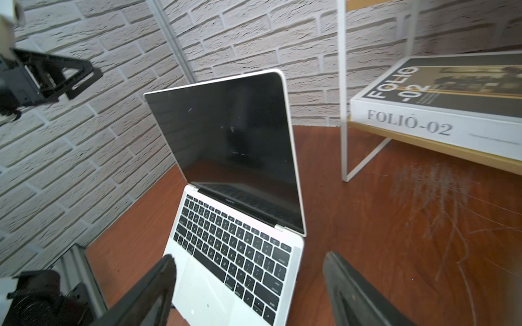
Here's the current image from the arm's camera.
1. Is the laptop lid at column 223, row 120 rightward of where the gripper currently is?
No
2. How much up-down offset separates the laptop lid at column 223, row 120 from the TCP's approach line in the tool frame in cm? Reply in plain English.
For the arm to point straight at the laptop lid at column 223, row 120, its up/down shift in the gripper's own frame is 2.3 centimeters up.
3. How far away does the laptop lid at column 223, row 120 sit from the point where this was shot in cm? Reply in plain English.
By my estimate, the laptop lid at column 223, row 120 is 24.3 centimeters from the camera.
